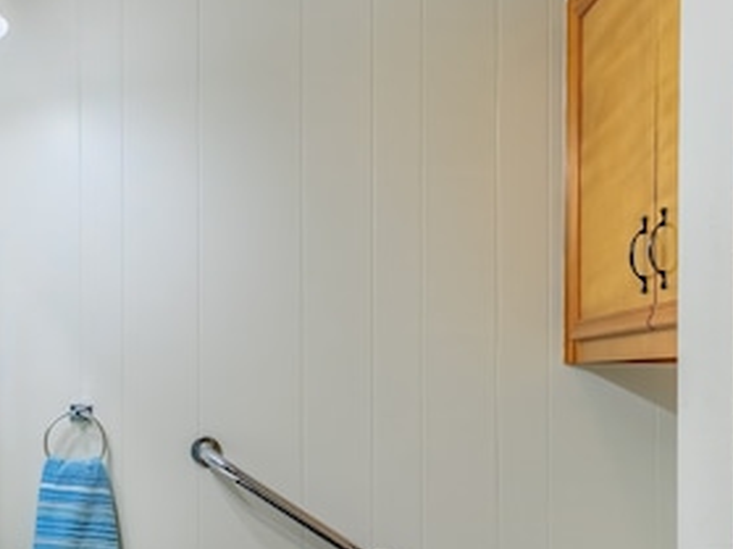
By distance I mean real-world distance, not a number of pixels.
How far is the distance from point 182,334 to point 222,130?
479 mm

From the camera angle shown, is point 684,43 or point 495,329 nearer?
point 684,43

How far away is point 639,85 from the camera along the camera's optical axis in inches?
55.5

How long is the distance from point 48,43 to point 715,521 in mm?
1648

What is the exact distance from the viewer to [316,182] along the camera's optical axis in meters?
1.68

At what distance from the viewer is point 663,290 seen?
1.25 meters

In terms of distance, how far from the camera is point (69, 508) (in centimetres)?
144

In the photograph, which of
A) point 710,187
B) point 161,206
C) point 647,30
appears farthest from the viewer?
point 161,206

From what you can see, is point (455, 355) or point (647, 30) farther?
point (455, 355)

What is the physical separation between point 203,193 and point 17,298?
0.51m

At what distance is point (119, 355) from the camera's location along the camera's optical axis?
5.17ft

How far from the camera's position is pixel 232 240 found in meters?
1.64

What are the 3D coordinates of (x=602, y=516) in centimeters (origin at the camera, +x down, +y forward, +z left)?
(54, 162, -49)

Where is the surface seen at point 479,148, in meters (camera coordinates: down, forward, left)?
(-0.26, 1.71, -0.22)

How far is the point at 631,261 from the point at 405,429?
0.56 metres

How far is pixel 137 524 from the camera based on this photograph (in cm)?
151

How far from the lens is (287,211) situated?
5.45 ft

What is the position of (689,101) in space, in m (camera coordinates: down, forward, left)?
(-0.15, 0.78, -0.28)

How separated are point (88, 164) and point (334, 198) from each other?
0.58 m

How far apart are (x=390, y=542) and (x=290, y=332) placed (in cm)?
52

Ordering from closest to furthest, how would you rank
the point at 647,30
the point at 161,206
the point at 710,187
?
the point at 710,187, the point at 647,30, the point at 161,206

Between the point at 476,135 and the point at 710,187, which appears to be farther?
the point at 476,135

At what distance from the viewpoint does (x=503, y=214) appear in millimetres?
1696
